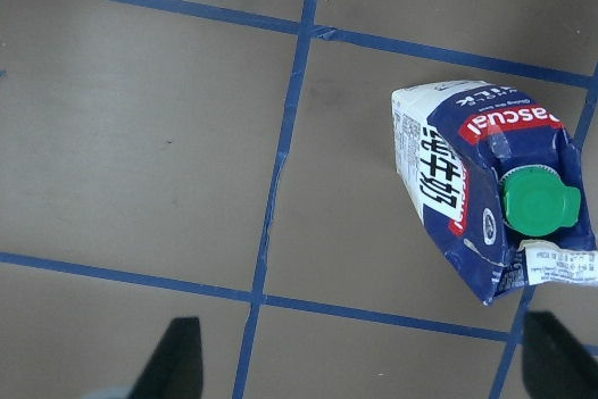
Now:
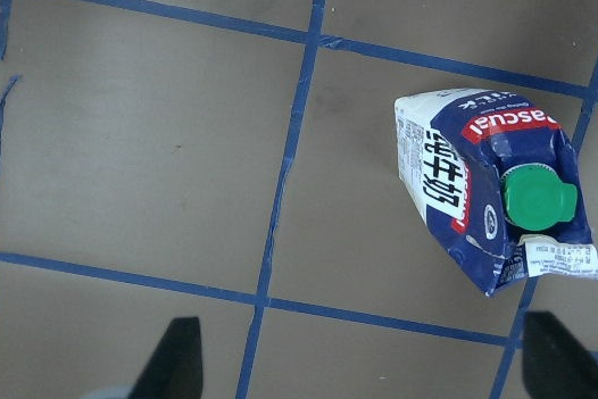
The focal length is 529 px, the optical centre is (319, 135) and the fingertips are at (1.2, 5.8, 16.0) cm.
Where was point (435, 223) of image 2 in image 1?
[433, 223]
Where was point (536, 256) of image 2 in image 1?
[536, 263]
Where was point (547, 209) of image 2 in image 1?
[548, 214]
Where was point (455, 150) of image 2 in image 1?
[452, 149]
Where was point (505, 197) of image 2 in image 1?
[505, 201]
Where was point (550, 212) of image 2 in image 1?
[552, 216]
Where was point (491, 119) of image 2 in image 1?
[490, 118]
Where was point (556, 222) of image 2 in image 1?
[558, 227]
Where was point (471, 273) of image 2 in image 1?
[469, 279]
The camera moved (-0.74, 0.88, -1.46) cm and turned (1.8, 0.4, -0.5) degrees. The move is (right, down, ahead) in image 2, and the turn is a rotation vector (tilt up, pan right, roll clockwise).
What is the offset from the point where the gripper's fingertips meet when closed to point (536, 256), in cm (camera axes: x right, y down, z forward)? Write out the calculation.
Same point in image 1: (536, 263)
Lens distortion: small
Corrected for the turn = (536, 263) rotated by (-1.8, -0.4, 0.5) degrees = (532, 282)
Parallax in y = 282 − 256 = 26 px
Pixels from centre = 282 − 135 = 147 px
Depth = (focal length × move down − pixels from centre × move ahead) ÷ parallax = (529 × 0.88 − 147 × (-1.46)) ÷ 26 = (465.52 − (-214.62)) ÷ 26 = 680.14 ÷ 26 = 26.2 cm
Right of the camera = (x − centre x) × depth ÷ focal length = (536 − 319) × 26.2 ÷ 529 = 10.7 cm
Down from the camera = (y − centre y) × depth ÷ focal length = (256 − 135) × 26.2 ÷ 529 = 6.0 cm
Offset = (right, down, depth) − fingertips = (10.7, 6.0, 26.2) − (1.2, 5.8, 16.0) = (9.5, 0.2, 10.2) cm
If I closed now, would that point be between the fingertips? no
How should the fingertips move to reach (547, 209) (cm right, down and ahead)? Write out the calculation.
Same point in image 1: (548, 214)
Lens distortion: small
Corrected for the turn = (548, 214) rotated by (-1.8, -0.4, 0.5) degrees = (544, 233)
Parallax in y = 233 − 209 = 24 px
Pixels from centre = 233 − 135 = 98 px
Depth = (focal length × move down − pixels from centre × move ahead) ÷ parallax = (529 × 0.88 − 98 × (-1.46)) ÷ 24 = (465.52 − (-143.08)) ÷ 24 = 608.6 ÷ 24 = 25.4 cm
Right of the camera = (x − centre x) × depth ÷ focal length = (547 − 319) × 25.4 ÷ 529 = 10.9 cm
Down from the camera = (y − centre y) × depth ÷ focal length = (209 − 135) × 25.4 ÷ 529 = 3.6 cm
Offset = (right, down, depth) − fingertips = (10.9, 3.6, 25.4) − (1.2, 5.8, 16.0) = (9.7, -2.2, 9.4) cm
If I closed now, would that point be between the fingertips? no
